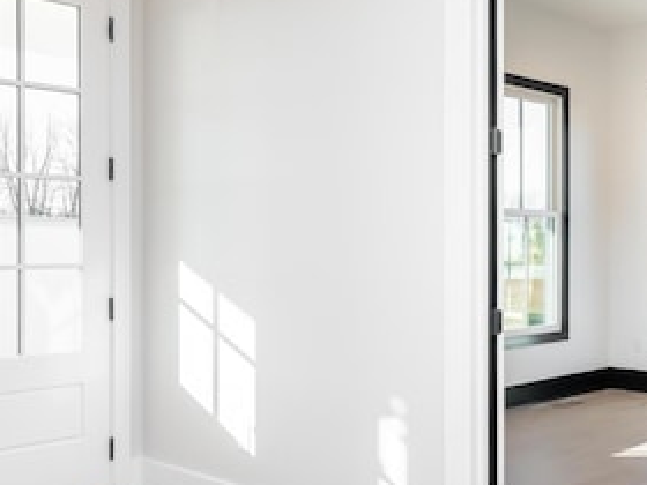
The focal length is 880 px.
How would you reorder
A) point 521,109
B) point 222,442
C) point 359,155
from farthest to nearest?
1. point 521,109
2. point 222,442
3. point 359,155

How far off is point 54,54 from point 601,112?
4.82m

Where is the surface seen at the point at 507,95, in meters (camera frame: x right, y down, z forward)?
(1.38, -1.09, 6.54)

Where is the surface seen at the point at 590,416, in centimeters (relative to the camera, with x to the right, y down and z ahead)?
(193, 126, 621)

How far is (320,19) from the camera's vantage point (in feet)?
11.5

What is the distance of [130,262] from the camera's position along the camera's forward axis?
442 cm

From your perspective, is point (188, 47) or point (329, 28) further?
point (188, 47)

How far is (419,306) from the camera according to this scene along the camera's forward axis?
10.2ft

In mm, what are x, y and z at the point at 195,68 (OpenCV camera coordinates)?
(-581, -802, 4170)

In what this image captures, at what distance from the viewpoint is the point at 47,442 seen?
4168 millimetres

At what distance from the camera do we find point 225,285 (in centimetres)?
398

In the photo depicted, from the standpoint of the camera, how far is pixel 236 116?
155 inches

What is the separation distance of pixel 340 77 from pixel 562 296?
421cm

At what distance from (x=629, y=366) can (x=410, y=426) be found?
4.83 meters

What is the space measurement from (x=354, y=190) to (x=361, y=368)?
67 cm

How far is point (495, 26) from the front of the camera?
303 cm

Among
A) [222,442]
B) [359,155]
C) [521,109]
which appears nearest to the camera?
[359,155]

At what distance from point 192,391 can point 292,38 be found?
168 centimetres

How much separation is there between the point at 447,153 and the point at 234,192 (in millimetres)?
1240

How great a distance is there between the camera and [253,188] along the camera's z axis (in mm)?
3835

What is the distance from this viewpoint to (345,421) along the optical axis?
11.1 ft

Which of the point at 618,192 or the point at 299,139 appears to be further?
the point at 618,192

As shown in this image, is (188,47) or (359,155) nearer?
(359,155)
